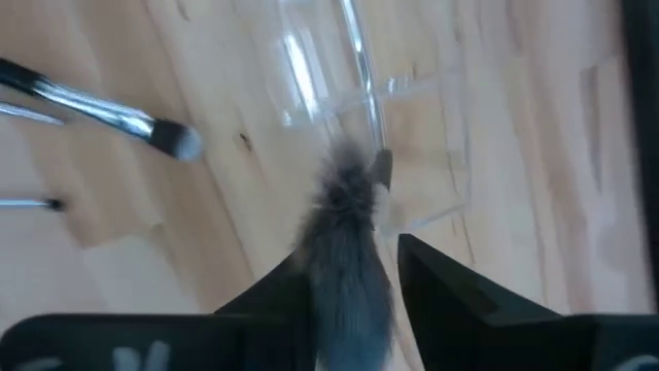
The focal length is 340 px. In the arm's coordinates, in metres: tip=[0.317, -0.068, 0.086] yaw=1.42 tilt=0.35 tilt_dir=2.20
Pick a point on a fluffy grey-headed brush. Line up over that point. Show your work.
Fluffy grey-headed brush: pixel (355, 349)
Going straight down, the gripper lands at: (306, 197)
Offset right in the image: about -0.010 m, after correcting for the viewing angle (in raw pixels, the point is right of the landing spot)
Offset up in the image: about -0.021 m
Image right, in the arm's axes = (cos(yaw), sin(yaw)) = (cos(1.42), sin(1.42)) = (0.150, 0.989)
Image up, in the arm's axes = (-sin(yaw), cos(yaw)) = (-0.989, 0.150)
Move = offset right * image right + offset up * image up = -0.010 * (0.150, 0.989) + (-0.021) * (-0.989, 0.150) = (0.019, -0.013) m
Target = tip + move = (0.317, -0.068) + (0.019, -0.013) = (0.336, -0.081) m
Distance to move = sqrt(0.019^2 + (-0.013)^2) = 0.023 m
Lined up to begin with (within 0.02 m)? 0.023 >= 0.02, so no
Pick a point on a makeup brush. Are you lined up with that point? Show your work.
Makeup brush: pixel (175, 138)
Going straight down, the gripper lands at: (306, 197)
Offset right in the image: about -0.071 m
Offset up in the image: about 0.037 m
Image right, in the arm's axes = (cos(yaw), sin(yaw)) = (cos(1.42), sin(1.42)) = (0.150, 0.989)
Image up, in the arm's axes = (-sin(yaw), cos(yaw)) = (-0.989, 0.150)
Move = offset right * image right + offset up * image up = -0.071 * (0.150, 0.989) + 0.037 * (-0.989, 0.150) = (-0.047, -0.065) m
Target = tip + move = (0.317, -0.068) + (-0.047, -0.065) = (0.270, -0.133) m
Distance to move = sqrt((-0.047)^2 + (-0.065)^2) = 0.080 m
Lined up (within 0.02 m)? 0.080 >= 0.02, so no
